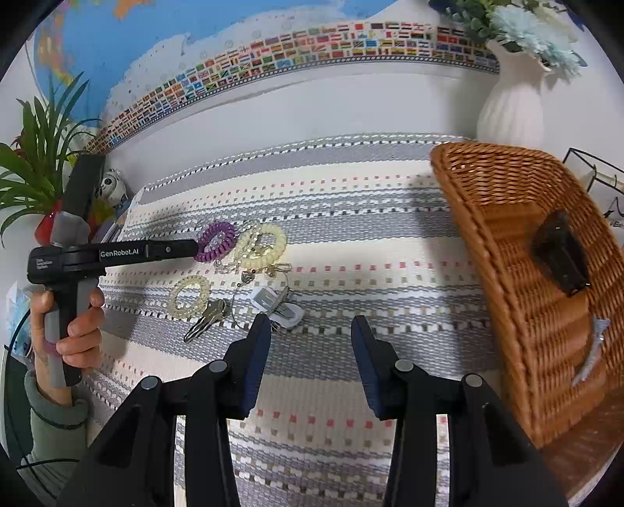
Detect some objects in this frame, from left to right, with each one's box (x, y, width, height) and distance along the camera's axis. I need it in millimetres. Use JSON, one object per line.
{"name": "yellow coil hair tie", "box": [168, 275, 42, 44], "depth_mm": 209}
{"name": "silver key", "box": [183, 299, 46, 44], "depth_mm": 192}
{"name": "purple coil hair tie", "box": [195, 222, 42, 40], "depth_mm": 244}
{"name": "yellow coil hair tie", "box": [234, 224, 53, 46], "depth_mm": 225}

